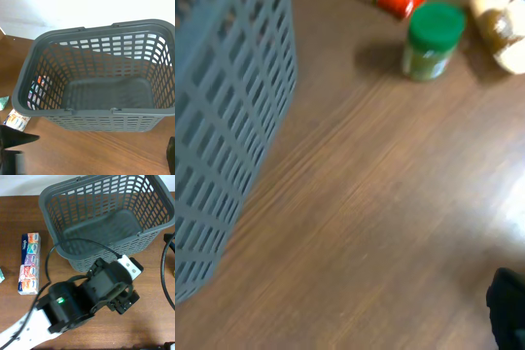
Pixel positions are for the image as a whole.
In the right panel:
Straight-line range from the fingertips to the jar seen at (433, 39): 37.2 centimeters.
